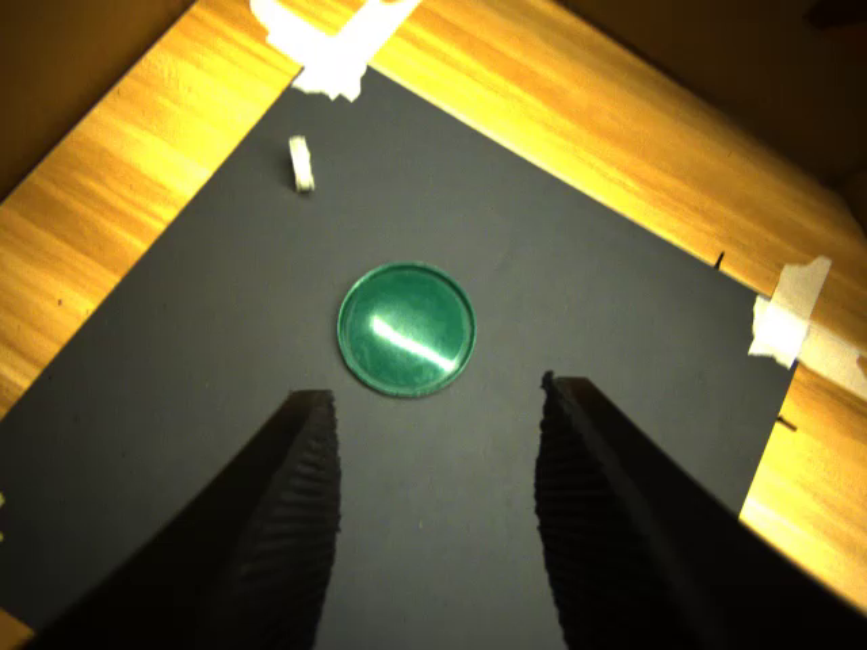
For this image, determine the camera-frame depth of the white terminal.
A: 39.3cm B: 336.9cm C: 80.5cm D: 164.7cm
A: 39.3cm
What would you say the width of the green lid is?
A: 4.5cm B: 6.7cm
B: 6.7cm
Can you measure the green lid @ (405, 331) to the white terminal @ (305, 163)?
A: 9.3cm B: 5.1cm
A: 9.3cm
